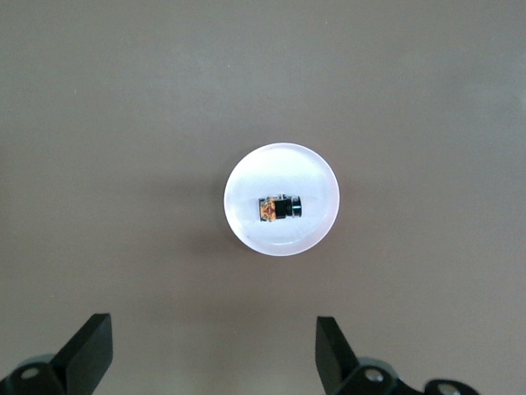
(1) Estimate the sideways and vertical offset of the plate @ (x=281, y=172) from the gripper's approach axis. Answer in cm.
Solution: Right: 8.2 cm, then up: 5.4 cm
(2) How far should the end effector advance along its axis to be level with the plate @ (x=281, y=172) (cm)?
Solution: About 41.4 cm
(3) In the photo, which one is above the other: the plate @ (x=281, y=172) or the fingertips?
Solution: The plate @ (x=281, y=172)
